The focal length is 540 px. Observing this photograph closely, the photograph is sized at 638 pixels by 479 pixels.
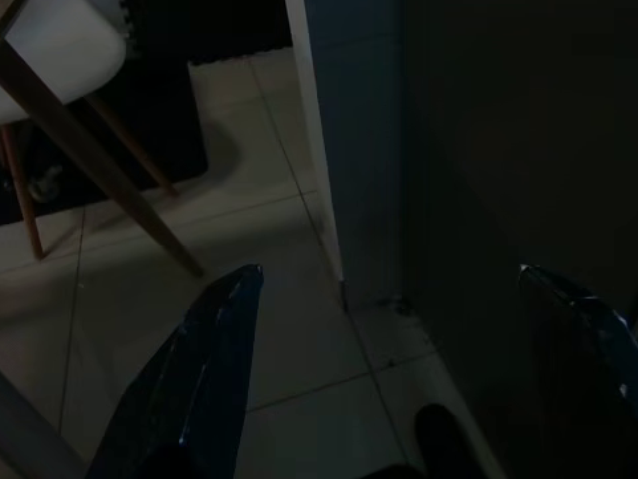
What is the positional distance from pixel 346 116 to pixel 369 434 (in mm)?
518

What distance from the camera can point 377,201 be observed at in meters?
0.90

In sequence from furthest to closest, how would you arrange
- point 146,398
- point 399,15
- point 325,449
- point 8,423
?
point 325,449 > point 399,15 > point 8,423 > point 146,398

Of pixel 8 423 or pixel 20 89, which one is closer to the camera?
pixel 8 423

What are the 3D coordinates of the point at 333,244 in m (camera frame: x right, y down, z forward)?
(0.028, 0.009, 0.997)

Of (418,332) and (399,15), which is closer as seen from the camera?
(399,15)

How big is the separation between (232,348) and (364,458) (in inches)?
33.67

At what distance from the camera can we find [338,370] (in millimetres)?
991

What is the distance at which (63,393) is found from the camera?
40.97 inches

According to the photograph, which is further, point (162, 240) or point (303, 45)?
point (162, 240)

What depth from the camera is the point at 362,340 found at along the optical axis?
3.380ft

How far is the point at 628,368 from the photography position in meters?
0.07

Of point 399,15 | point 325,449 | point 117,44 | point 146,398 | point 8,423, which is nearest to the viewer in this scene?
point 146,398

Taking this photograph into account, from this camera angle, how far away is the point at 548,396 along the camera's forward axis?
9.4 cm

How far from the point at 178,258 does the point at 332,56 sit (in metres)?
0.58

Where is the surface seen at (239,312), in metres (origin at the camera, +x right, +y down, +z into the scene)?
(-0.014, 0.013, 0.098)

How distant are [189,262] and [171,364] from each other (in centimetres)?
110.4

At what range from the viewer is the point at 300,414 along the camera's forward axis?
0.94 m

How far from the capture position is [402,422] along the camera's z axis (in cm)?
90.7

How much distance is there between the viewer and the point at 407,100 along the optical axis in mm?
757

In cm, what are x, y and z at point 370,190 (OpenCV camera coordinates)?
(8.6, -8.1, 88.6)

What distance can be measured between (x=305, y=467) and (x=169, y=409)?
2.874 ft

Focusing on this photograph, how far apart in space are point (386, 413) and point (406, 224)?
32.2cm
